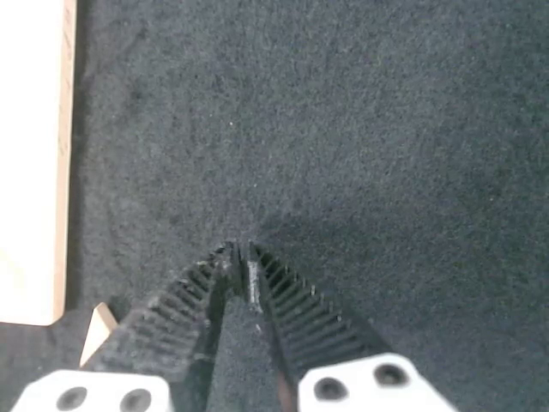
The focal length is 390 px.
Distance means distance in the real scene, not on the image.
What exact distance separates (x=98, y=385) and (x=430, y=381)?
0.394 ft

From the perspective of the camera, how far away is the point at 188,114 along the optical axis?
0.432 ft

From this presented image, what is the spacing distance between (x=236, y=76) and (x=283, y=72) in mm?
16

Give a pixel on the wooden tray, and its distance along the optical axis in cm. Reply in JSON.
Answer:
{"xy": [62, 171], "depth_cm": 13.2}

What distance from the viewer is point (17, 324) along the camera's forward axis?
142mm

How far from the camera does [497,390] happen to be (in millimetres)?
146

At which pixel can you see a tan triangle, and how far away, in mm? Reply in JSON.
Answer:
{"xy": [99, 331], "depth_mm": 136}

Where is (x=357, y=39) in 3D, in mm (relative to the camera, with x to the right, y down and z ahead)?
(29, -53, 129)

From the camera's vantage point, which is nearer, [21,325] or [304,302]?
[304,302]

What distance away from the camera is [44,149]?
0.130 m

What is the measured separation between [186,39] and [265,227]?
2.67 inches

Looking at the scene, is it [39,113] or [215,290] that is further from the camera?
[39,113]

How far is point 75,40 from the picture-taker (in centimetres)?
12.8

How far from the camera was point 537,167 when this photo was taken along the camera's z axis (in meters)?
0.135

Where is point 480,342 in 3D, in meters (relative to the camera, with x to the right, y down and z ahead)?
(0.077, 0.052, 0.143)

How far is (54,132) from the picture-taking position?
0.129 meters

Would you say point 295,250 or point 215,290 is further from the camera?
point 295,250

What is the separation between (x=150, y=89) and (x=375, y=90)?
2.96 inches

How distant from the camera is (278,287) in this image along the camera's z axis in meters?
0.107
